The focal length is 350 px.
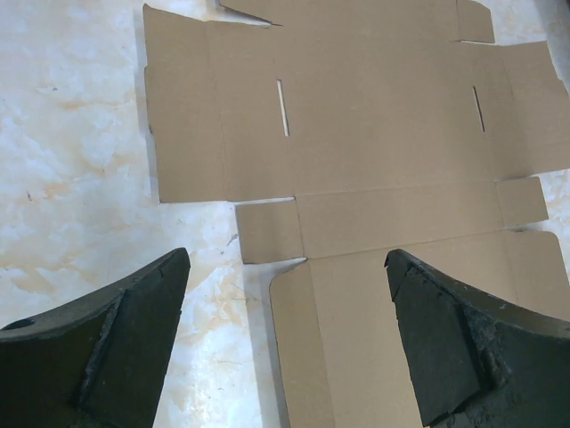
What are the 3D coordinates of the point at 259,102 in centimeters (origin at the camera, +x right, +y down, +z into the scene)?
(-2.9, -11.0, 34.0)

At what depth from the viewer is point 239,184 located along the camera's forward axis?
32.0 cm

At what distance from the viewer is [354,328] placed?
332 millimetres

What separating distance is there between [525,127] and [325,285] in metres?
0.353

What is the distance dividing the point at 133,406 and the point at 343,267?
0.260 m

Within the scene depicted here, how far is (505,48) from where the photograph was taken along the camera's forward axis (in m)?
0.466

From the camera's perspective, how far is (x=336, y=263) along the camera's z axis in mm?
337

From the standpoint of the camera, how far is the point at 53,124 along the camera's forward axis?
280mm

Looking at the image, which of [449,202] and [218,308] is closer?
[218,308]

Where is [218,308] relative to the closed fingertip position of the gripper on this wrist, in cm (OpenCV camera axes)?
(-6.2, 6.1, 14.8)

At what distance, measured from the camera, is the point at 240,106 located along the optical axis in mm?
333

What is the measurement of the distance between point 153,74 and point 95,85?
0.161ft

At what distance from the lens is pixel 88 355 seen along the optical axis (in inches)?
2.98

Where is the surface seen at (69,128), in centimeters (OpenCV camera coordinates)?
(-18.1, -7.1, 28.3)

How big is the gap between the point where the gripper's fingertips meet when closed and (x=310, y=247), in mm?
184

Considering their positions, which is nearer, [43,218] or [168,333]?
[168,333]

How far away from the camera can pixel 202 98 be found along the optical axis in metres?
0.323

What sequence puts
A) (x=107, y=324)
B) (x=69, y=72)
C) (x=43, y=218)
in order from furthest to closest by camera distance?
(x=69, y=72) > (x=43, y=218) > (x=107, y=324)

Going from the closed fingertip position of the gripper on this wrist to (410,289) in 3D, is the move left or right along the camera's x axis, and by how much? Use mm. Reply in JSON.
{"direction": "right", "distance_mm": 42}

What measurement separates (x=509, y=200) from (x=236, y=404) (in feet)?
1.259

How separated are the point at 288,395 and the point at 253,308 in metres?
0.081

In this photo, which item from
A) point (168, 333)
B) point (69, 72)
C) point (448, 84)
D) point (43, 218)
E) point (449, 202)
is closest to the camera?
point (168, 333)

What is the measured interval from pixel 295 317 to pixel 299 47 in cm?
27.3

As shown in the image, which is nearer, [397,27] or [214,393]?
[214,393]

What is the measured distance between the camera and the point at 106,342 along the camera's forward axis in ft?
0.272

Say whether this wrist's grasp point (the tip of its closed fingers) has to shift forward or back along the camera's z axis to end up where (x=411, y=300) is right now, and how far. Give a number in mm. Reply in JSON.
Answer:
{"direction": "back", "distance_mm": 28}

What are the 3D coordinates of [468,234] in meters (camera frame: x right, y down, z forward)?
(0.204, 0.023, 0.393)
